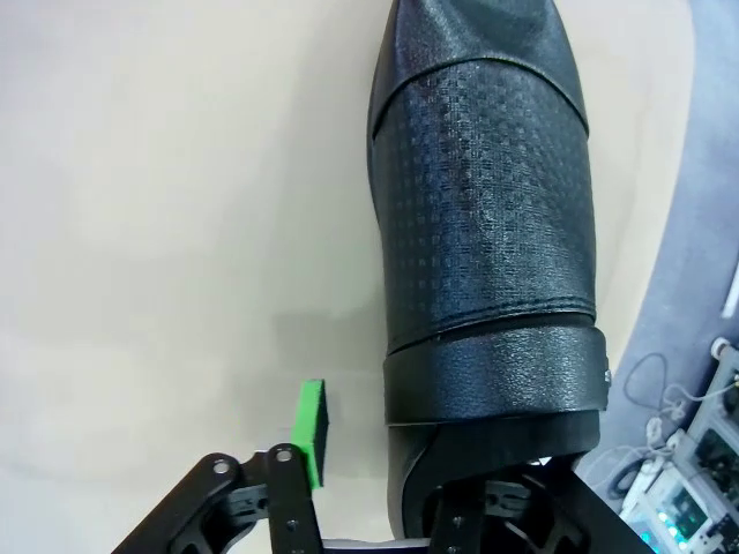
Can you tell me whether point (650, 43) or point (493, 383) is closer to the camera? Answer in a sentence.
Of point (650, 43) and point (493, 383), nearest the camera position is point (493, 383).
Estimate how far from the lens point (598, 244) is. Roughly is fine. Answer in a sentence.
Relative to the camera, point (598, 244) sits at a depth of 181 millimeters.
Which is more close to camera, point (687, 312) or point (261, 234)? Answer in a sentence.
From the camera's viewpoint, the closer of point (687, 312) and point (261, 234) is point (261, 234).
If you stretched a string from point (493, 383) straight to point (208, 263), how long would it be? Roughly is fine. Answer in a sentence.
The real-world distance between point (493, 383) and point (208, 263) is approximately 127 millimeters.
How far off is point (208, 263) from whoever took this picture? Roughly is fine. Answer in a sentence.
The range from the camera to point (208, 263) is 170 millimeters.
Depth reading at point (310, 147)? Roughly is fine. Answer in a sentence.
Relative to the camera, point (310, 147) sits at a depth of 156 millimeters.
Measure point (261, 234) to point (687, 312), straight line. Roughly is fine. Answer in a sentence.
Point (261, 234) and point (687, 312) sit about 1701 millimeters from each other.
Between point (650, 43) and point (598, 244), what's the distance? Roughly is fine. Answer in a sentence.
The vector from point (650, 43) to point (598, 244) has a length of 107 millimeters.
